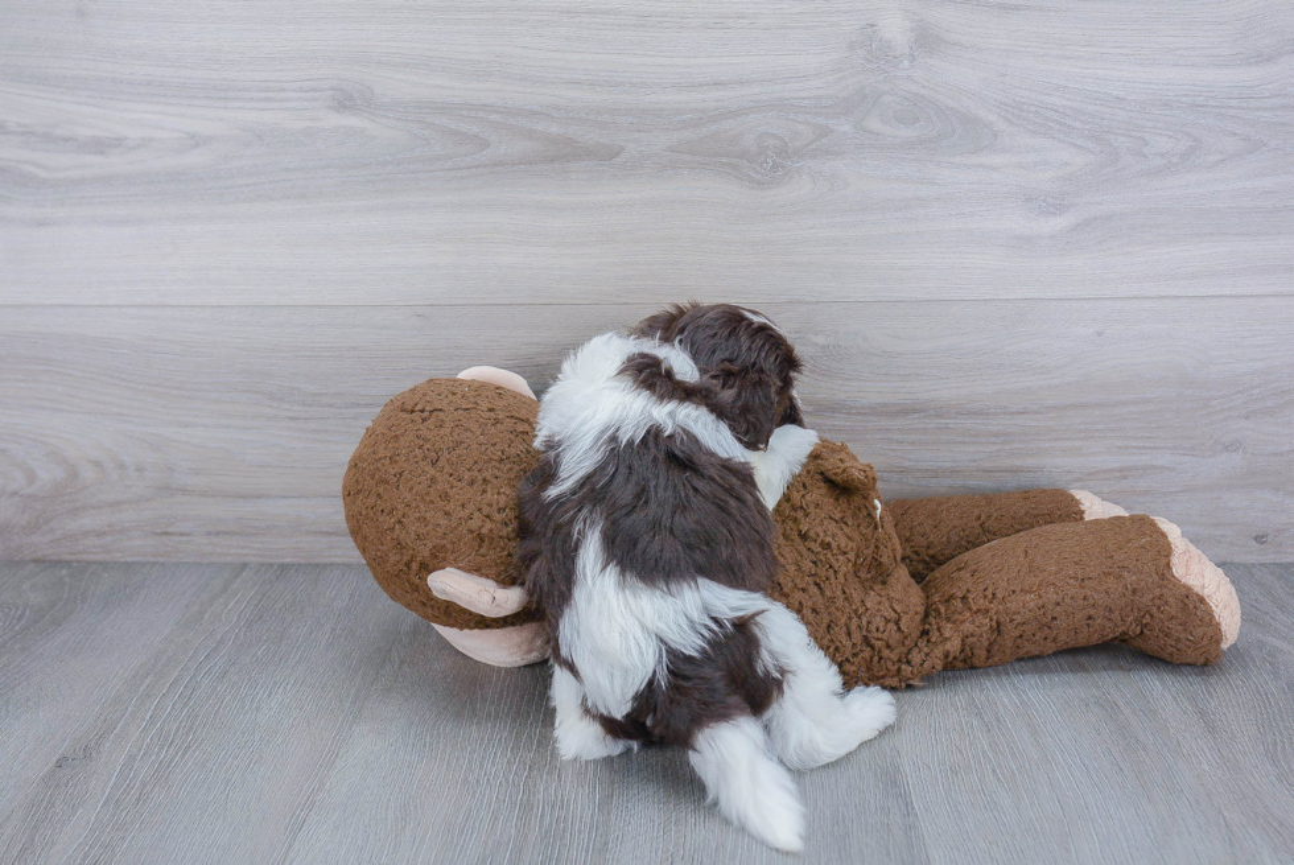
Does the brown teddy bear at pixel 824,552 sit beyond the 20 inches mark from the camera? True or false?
True.
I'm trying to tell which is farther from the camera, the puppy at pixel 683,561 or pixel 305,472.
Pixel 305,472.
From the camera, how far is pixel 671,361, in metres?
Approx. 0.703 metres.
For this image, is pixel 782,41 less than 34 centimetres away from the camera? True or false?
False.
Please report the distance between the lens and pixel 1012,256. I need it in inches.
Approx. 33.2 inches.
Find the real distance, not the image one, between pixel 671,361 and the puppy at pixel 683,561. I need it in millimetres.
Approx. 123 millimetres.
